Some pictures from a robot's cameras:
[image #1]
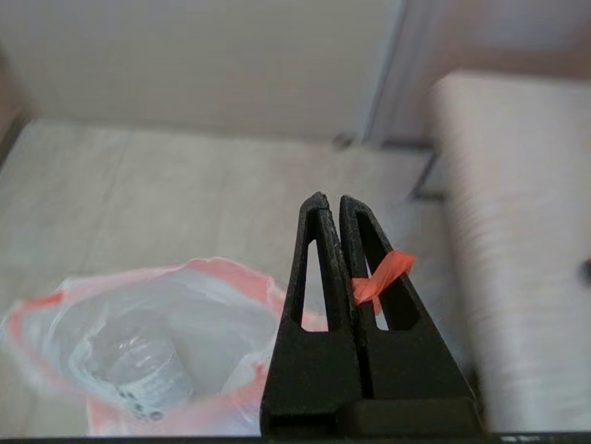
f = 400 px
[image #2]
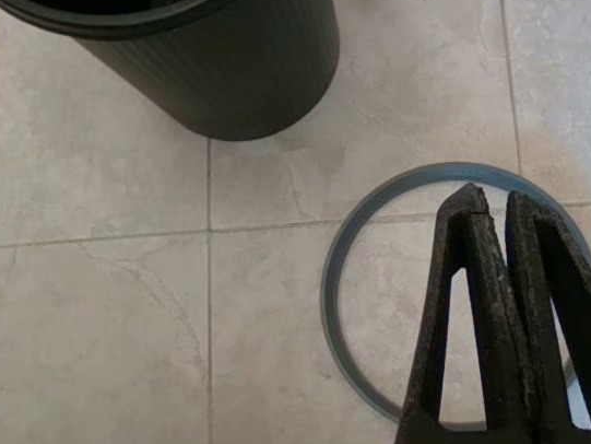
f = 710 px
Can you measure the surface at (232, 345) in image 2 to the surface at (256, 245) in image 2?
About 3.8 inches.
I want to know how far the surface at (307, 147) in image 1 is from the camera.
About 43.1 inches.
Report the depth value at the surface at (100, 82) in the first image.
About 38.8 inches.
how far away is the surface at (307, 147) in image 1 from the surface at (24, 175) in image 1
About 28.7 inches.
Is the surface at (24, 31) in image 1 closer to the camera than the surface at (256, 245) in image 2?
No.
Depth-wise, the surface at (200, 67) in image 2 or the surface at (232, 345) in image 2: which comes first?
The surface at (200, 67) in image 2.
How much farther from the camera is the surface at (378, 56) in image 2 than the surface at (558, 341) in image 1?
8.8 inches.
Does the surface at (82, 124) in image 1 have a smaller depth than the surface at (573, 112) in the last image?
No.
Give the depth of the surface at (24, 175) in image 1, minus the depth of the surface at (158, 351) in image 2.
12.5 inches.
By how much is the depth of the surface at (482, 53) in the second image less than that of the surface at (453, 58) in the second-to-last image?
6.7 inches.
